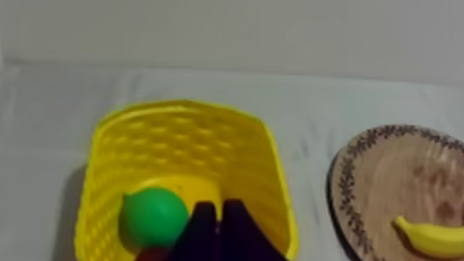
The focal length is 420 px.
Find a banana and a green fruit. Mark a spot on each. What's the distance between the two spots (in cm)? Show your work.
Banana: at (446, 243), depth ≈ 41.8 cm
Green fruit: at (155, 215), depth ≈ 40.7 cm
Offset across the image ≈ 34.0 cm
Depth offset = 41.8 - 40.7 = 1.1 cm
Straight-line distance = √(offset across the image² + depth offset²) = √(34.0² + 1.1²) = 34.0 cm
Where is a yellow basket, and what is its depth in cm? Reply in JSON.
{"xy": [192, 147], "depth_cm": 49.6}
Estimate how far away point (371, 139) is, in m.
0.585
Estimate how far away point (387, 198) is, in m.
0.508
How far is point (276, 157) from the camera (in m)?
0.406
